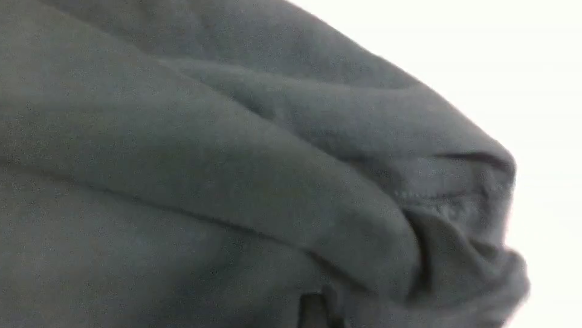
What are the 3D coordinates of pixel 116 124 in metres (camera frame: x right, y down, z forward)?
(-0.048, -0.011, 0.149)

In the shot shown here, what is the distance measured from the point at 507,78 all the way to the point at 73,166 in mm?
132

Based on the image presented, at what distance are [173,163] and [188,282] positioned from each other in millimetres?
35

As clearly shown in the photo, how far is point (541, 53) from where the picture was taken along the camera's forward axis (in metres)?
0.174

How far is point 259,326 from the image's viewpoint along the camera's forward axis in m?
0.160

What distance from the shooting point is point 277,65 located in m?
0.168

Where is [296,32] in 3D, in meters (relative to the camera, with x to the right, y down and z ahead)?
(0.002, -0.039, 0.166)

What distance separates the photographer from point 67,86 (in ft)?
0.487

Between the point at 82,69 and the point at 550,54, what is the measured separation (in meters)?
0.139

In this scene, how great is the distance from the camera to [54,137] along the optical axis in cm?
14.9

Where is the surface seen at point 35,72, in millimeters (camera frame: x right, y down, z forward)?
(-69, -25, 148)

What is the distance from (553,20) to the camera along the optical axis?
0.566 feet

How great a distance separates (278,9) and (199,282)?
84 millimetres

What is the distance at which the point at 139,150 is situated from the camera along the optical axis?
0.151 metres

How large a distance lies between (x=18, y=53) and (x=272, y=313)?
10.2 centimetres

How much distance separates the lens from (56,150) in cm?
15.1

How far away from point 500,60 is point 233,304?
11.0 centimetres

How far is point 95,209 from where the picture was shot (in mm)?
154
